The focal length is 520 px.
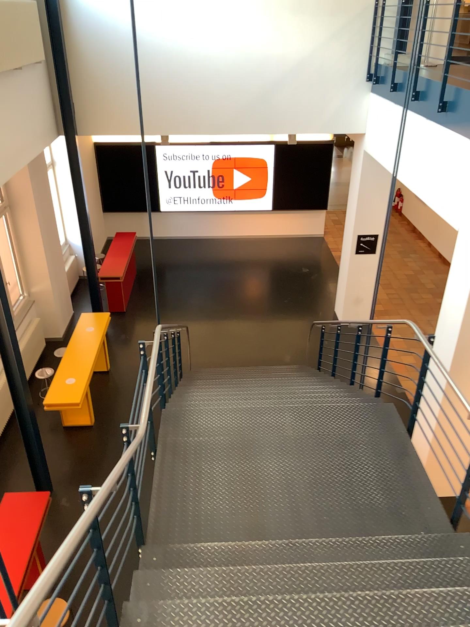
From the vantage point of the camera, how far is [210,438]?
4.43m

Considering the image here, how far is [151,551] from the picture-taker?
3240mm

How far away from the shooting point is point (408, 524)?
361 centimetres

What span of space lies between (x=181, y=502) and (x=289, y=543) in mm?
883

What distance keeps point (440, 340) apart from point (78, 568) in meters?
2.79

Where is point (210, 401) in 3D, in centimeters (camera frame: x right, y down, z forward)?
(-22, 90, 490)

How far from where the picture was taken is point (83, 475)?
7.86ft

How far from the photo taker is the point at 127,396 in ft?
11.9

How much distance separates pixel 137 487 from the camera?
3365mm

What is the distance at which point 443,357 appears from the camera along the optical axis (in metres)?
3.65

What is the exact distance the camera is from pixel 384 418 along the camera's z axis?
4.64m

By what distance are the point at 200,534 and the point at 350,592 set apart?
113 cm

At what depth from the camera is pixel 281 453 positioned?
4.28 m

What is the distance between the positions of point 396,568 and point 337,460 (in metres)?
1.20

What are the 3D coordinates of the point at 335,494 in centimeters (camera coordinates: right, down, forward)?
(76, 141, 389)

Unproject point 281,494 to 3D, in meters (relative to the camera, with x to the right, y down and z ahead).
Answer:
(0.35, 1.40, 3.88)
